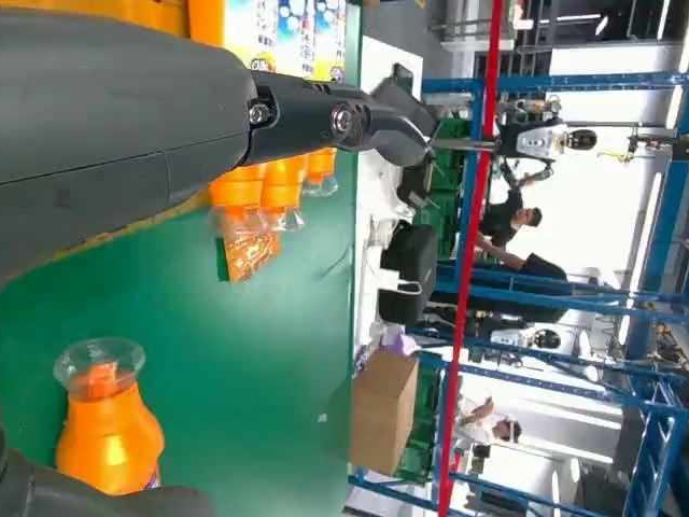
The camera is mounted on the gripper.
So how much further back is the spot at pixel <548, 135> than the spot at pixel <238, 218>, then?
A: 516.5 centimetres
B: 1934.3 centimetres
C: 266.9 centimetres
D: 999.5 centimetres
C: 266.9 centimetres
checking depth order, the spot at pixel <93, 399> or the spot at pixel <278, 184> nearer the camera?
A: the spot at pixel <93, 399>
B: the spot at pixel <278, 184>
A: the spot at pixel <93, 399>
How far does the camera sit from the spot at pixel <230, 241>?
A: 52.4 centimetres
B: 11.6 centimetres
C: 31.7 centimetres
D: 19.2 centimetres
A: 52.4 centimetres
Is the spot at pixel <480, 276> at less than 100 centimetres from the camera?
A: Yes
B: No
B: No
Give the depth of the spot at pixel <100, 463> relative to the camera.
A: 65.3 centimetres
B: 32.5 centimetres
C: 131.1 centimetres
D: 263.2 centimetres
B: 32.5 centimetres
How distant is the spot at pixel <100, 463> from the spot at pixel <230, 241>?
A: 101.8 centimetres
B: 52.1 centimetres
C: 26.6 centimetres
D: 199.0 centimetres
C: 26.6 centimetres
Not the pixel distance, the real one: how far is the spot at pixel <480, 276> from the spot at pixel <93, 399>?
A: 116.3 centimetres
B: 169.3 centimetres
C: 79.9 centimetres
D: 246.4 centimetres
D: 246.4 centimetres
